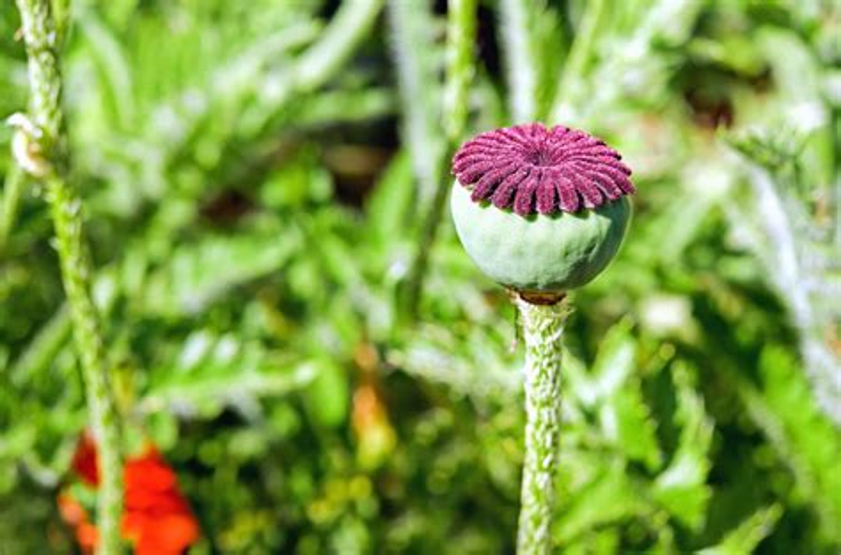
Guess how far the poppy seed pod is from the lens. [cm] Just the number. 30.6
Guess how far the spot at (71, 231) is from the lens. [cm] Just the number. 36.0
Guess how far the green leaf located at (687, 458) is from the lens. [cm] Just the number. 41.1
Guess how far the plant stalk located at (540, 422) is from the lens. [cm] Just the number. 33.4
